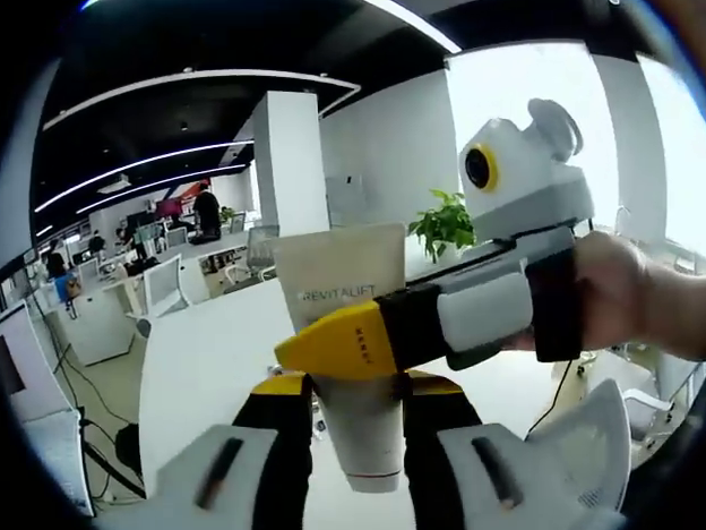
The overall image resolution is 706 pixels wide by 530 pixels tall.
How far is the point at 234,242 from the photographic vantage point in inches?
98.93

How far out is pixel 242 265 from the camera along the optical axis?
7.375 feet

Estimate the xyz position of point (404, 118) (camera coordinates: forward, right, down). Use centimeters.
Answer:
(256.2, 64.1, -185.3)

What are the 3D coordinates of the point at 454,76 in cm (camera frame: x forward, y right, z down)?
(189.1, 113.2, -213.8)

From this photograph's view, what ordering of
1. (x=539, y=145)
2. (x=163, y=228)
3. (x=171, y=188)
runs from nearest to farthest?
(x=539, y=145) < (x=163, y=228) < (x=171, y=188)

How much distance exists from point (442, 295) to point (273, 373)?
56.6cm

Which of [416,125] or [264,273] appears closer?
[264,273]

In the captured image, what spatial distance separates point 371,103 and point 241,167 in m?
3.73

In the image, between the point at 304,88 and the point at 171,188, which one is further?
the point at 171,188

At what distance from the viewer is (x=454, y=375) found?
0.46 m

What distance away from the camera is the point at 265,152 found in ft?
8.80

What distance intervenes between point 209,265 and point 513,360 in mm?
4475

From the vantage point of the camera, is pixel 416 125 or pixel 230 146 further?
pixel 230 146

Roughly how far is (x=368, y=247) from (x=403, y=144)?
308.8 cm

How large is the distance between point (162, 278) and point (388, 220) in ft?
9.12

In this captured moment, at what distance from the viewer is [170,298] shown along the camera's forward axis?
1.45 meters

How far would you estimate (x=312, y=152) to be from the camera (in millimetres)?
2885

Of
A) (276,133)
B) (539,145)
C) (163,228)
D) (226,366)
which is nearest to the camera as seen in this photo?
(539,145)

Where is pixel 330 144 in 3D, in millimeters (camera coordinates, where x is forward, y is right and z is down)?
(3735, -389, -2072)

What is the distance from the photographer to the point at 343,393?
0.10 m

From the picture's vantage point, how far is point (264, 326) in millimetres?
741

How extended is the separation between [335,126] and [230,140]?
7.953 feet

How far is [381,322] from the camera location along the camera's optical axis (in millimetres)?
77
